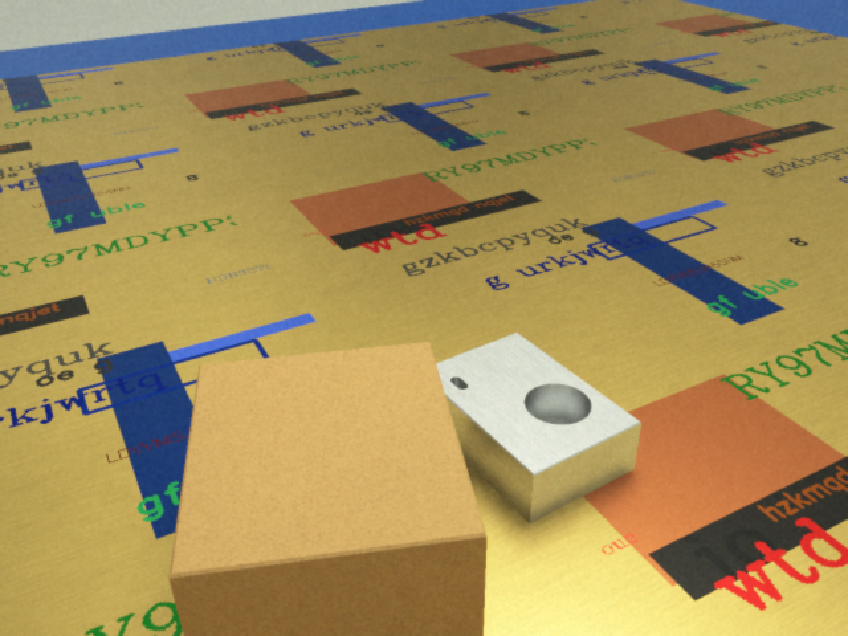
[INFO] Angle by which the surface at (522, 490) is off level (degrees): 90
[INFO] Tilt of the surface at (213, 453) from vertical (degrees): 90
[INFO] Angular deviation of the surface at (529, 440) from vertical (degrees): 90
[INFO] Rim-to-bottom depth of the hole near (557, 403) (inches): 0.7
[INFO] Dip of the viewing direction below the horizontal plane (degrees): 32
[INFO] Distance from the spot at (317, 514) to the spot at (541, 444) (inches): 4.0
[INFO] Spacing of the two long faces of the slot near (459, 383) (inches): 0.2
